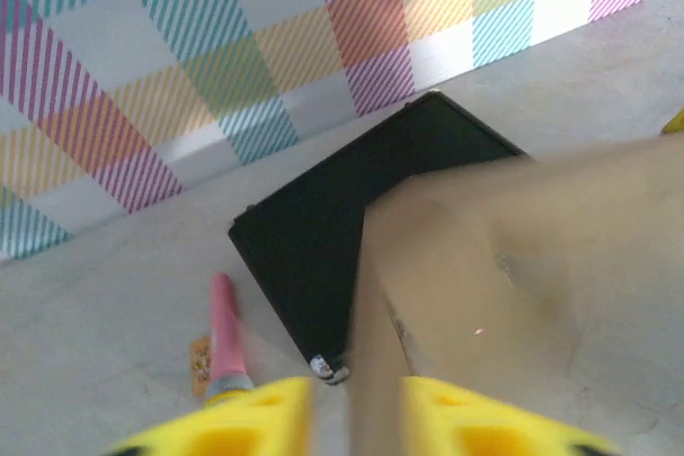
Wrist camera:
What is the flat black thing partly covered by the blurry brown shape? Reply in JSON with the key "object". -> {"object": "flat black rectangular case or panel"}
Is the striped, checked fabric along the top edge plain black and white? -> No, it's multicoloured.
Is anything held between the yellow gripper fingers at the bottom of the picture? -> Nothing that can be clearly seen.
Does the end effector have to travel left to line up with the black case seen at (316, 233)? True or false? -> True
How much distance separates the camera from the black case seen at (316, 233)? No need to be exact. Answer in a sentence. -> Looking through the camera, the black case seen at (316, 233) is about 45 cm away.
